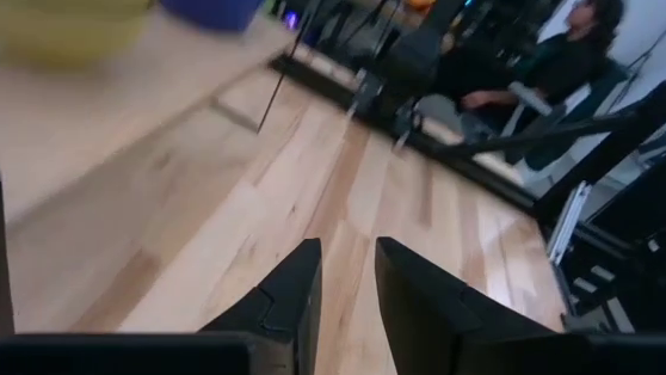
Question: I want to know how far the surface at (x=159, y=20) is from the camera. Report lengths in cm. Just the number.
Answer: 33.7

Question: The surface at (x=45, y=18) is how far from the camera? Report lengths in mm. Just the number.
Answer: 184

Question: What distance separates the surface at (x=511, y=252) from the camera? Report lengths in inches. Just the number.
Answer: 25.1

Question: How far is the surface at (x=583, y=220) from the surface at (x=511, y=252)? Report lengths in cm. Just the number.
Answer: 28.1

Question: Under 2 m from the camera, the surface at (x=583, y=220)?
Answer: Yes

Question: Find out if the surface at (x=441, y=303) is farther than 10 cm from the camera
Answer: No

